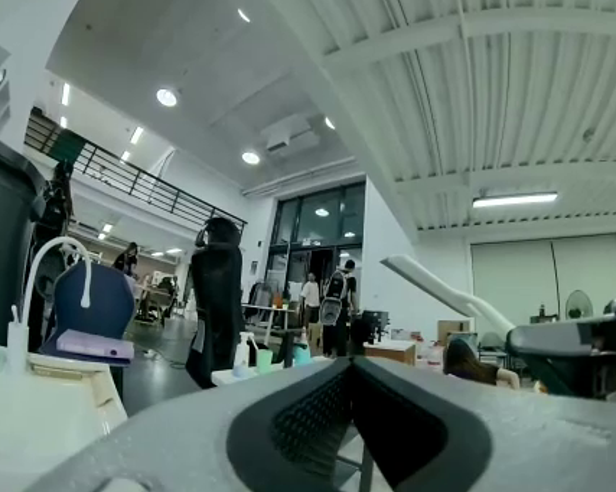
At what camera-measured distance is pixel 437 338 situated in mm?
3297

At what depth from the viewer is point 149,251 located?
4.95 metres

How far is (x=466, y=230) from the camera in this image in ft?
11.95

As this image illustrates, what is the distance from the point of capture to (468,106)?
4.719 ft

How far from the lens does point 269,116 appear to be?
4682 mm

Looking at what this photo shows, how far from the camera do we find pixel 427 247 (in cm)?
398.1

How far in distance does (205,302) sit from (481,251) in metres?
4.61

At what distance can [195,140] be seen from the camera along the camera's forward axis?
17.702ft

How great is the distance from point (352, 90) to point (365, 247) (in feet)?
11.54

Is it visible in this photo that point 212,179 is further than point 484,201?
Yes

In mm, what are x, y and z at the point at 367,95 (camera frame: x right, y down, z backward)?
(475, -1349, -1675)

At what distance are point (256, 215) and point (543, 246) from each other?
751.5cm

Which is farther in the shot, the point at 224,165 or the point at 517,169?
the point at 224,165

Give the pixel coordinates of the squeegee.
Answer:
(453, 296)

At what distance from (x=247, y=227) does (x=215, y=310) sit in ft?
20.10

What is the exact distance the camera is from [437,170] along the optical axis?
7.838 feet

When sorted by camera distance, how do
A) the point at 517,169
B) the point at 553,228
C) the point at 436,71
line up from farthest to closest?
the point at 553,228 > the point at 517,169 > the point at 436,71

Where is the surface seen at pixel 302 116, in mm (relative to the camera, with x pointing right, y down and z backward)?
(-214, -2911, -4553)
